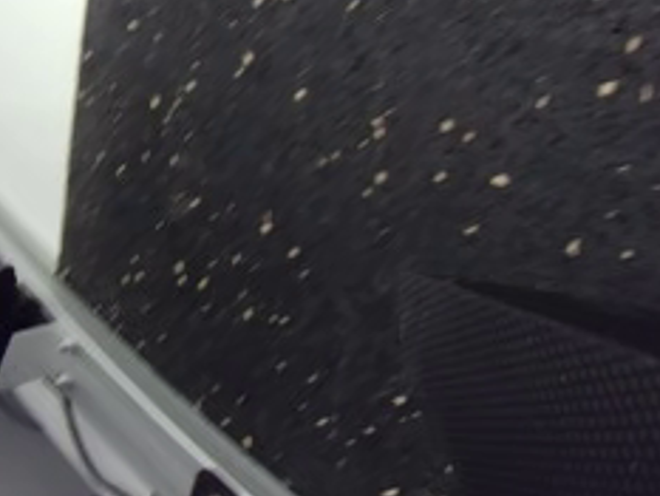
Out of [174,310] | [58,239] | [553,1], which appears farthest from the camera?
[58,239]

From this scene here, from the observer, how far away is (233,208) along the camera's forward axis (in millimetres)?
360

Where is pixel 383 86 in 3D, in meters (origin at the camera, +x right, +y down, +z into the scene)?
(0.025, -0.071, 0.281)

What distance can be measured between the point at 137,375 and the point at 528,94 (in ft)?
1.088

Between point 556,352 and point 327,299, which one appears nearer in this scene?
point 556,352

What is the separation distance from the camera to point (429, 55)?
264mm

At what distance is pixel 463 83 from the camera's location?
0.846 feet

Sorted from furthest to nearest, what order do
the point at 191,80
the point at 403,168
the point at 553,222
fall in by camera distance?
1. the point at 191,80
2. the point at 403,168
3. the point at 553,222

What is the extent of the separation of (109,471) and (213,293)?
0.951 feet

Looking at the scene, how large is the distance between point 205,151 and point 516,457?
310 mm

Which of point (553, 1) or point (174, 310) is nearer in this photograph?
point (553, 1)

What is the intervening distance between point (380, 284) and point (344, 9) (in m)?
0.130

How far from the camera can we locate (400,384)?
1.034 feet

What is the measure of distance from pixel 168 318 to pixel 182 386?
0.050 meters

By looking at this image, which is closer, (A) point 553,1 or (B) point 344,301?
(A) point 553,1

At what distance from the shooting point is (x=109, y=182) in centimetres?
43.1

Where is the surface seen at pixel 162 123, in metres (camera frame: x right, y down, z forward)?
(-0.102, -0.076, 0.380)

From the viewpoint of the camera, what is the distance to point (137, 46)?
0.380 m

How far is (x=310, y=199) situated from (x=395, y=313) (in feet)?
0.233

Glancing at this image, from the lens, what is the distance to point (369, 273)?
31.2cm

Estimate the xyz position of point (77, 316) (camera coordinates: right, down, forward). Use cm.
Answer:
(-19.5, 5.9, 48.0)

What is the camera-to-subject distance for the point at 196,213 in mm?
380

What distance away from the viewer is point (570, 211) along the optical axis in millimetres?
244
